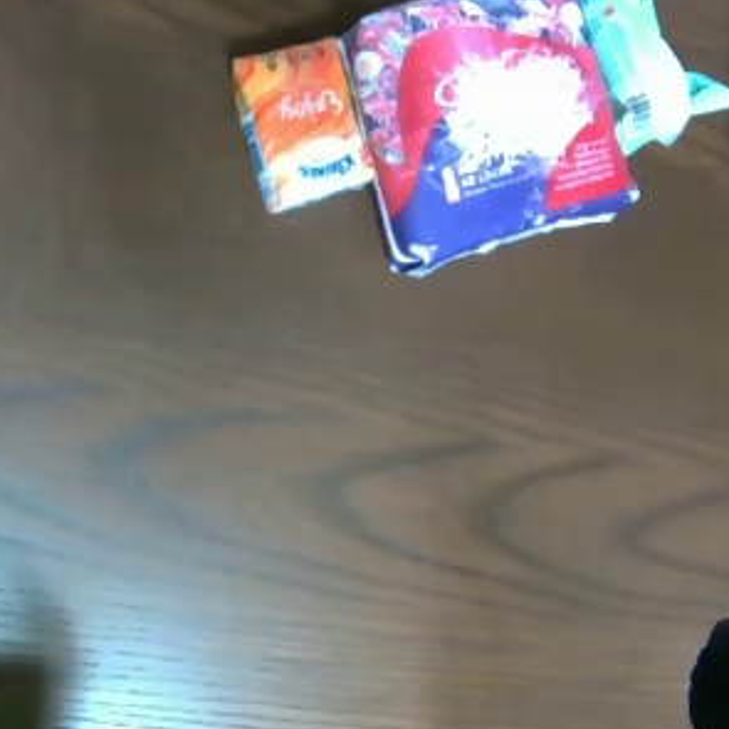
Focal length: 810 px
Please work out how wide the orange packet seen at x=292, y=82 is.
=> approximately 5.4cm
Where along the depth axis is the orange packet seen at x=292, y=82, counting from the camera?
=> approximately 38.5cm
